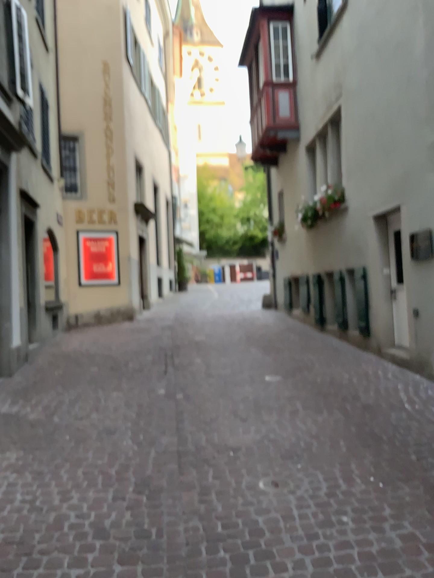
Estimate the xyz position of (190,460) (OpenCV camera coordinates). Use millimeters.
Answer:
(-201, 1245, 3500)

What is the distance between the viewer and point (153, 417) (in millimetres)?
4430

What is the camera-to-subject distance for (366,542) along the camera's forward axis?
2.40 m

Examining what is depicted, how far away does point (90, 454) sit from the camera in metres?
3.63

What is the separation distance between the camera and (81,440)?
389 cm

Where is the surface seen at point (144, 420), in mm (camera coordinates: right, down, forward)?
(-656, 1190, 4371)

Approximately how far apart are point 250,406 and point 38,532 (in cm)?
242

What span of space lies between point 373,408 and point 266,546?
2.23m

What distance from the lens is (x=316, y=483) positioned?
304cm

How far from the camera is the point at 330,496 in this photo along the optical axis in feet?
9.39

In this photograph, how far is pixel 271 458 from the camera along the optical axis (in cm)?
347

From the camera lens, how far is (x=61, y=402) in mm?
4816

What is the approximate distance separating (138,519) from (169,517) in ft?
0.58

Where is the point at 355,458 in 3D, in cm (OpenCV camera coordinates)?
(95, 119, 338)

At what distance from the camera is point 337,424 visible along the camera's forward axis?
404 cm
